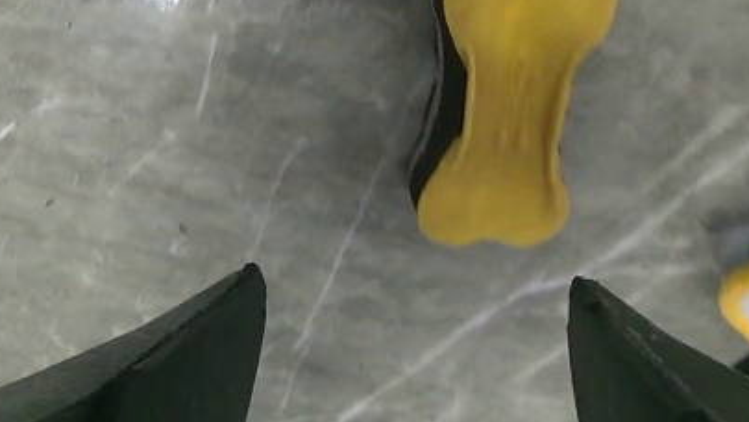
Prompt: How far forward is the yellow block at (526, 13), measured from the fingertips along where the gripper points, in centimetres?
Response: 4.7 cm

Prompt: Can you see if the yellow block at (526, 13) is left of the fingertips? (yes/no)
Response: no

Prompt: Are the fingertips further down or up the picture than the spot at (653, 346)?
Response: up

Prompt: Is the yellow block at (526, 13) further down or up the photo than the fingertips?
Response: up

